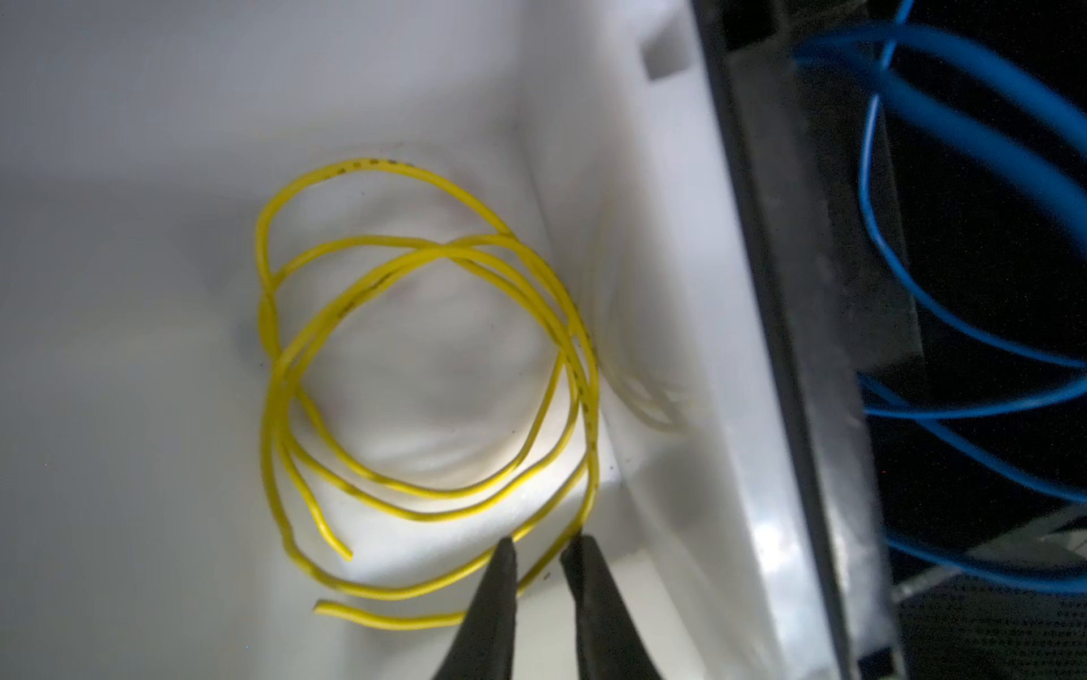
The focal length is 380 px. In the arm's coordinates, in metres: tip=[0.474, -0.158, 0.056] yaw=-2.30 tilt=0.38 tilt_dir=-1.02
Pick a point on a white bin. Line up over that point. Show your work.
White bin: pixel (171, 107)
Going straight down, the gripper lands at: (527, 489)
Offset right in the picture ≈ -0.063 m
Offset up in the picture ≈ 0.090 m
Picture right, in the arm's axes = (cos(yaw), sin(yaw)) = (cos(-2.30), sin(-2.30)) = (-0.666, -0.746)
Picture up, in the arm's axes = (-sin(yaw), cos(yaw)) = (0.746, -0.666)
Move = offset right · picture right + offset up · picture up = -0.063 · (-0.666, -0.746) + 0.090 · (0.746, -0.666) = (0.109, -0.013) m
New position = tip + move = (0.474, -0.158) + (0.109, -0.013) = (0.583, -0.171) m
Length of the move = √(0.109² + (-0.013)²) = 0.110 m
Lined up before moving (within 0.02 m)? 0.110 ≥ 0.02, so no
